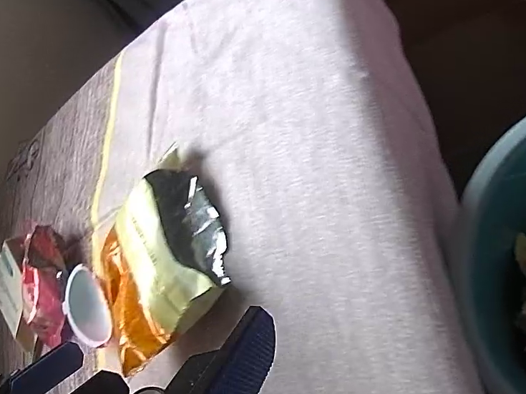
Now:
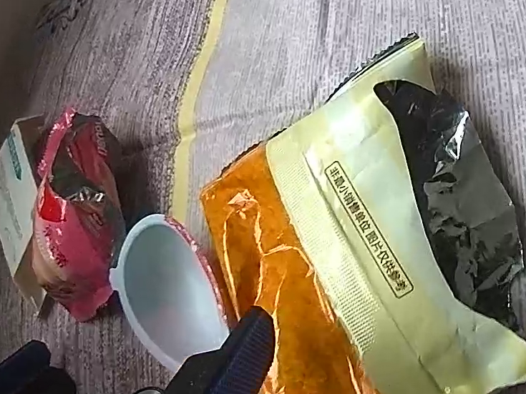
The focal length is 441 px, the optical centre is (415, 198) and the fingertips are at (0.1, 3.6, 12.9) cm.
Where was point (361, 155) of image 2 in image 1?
[143, 213]
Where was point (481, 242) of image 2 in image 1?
[203, 240]
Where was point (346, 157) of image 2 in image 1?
[139, 216]
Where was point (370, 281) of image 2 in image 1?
[150, 275]
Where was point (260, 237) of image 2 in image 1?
[119, 265]
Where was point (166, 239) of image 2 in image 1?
[88, 280]
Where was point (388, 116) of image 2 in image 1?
[151, 191]
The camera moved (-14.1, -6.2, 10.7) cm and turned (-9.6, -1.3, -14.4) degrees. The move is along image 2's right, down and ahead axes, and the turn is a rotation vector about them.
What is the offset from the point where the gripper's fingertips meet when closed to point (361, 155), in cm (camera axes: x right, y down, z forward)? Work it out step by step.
Match in image 1: (143, 213)
Lens distortion: too large to triangulate
Depth ≈ 12.7 cm
Right of the camera = (x − centre x) × depth / focal length = (361 − 415) × 12.7 / 441 = -1.6 cm
Down from the camera = (y − centre y) × depth / focal length = (155 − 198) × 12.7 / 441 = -1.2 cm
From the fingertips = (right, down, depth) − fingertips = (-1.6, -1.2, 12.7) − (0.1, 3.6, 12.9) = (-1.7, -4.8, -0.2) cm
Would the fingertips close on that exact spot? no
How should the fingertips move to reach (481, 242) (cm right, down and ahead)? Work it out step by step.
Match in image 1: (203, 240)
Lens distortion: too large to triangulate
Depth ≈ 13.3 cm
Right of the camera = (x − centre x) × depth / focal length = (481 − 415) × 13.3 / 441 = 2.0 cm
Down from the camera = (y − centre y) × depth / focal length = (242 − 198) × 13.3 / 441 = 1.3 cm
From the fingertips = (right, down, depth) − fingertips = (2.0, 1.3, 13.3) − (0.1, 3.6, 12.9) = (1.9, -2.3, 0.4) cm
Would the fingertips close on that exact spot? no
